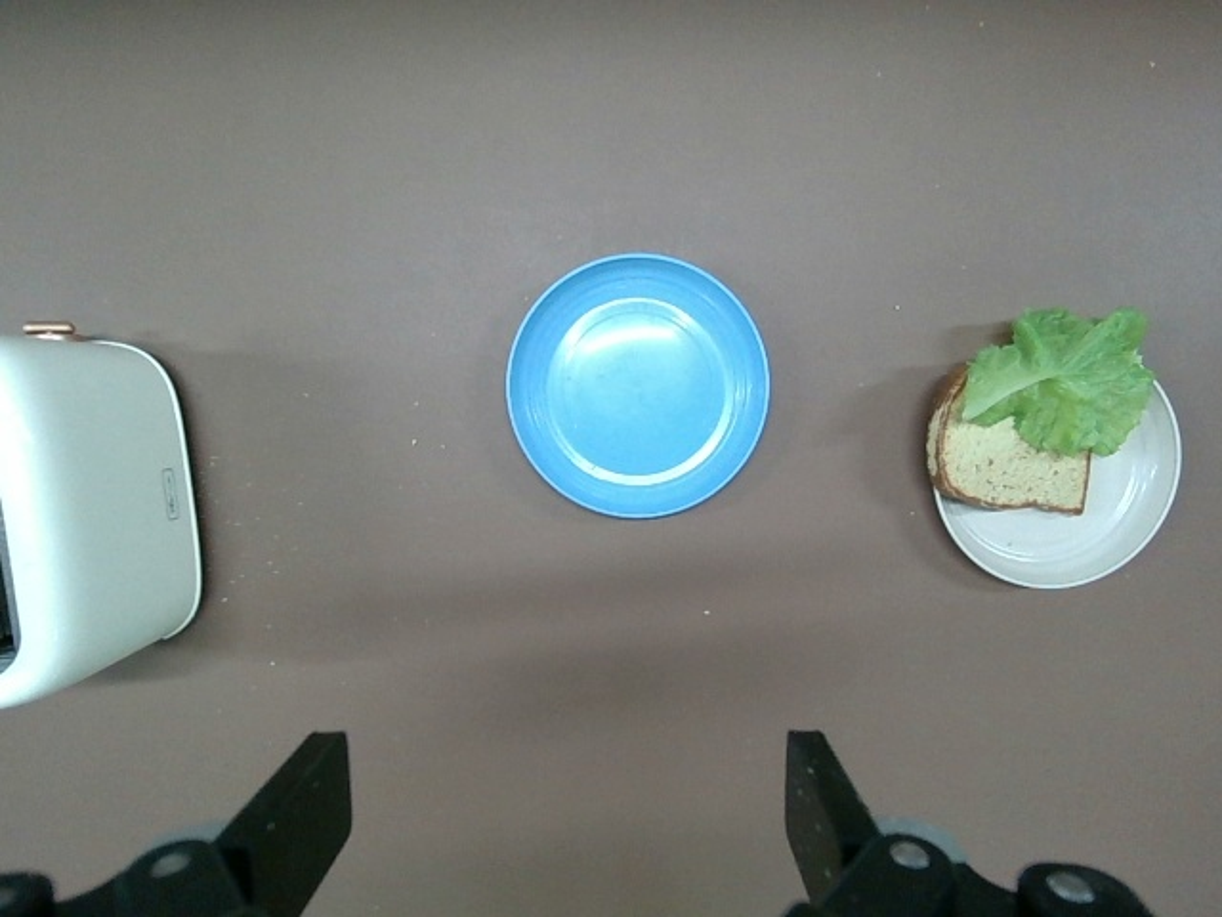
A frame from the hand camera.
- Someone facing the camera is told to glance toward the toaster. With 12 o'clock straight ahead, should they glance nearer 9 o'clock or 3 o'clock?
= 3 o'clock
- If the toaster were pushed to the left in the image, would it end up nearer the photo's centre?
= no
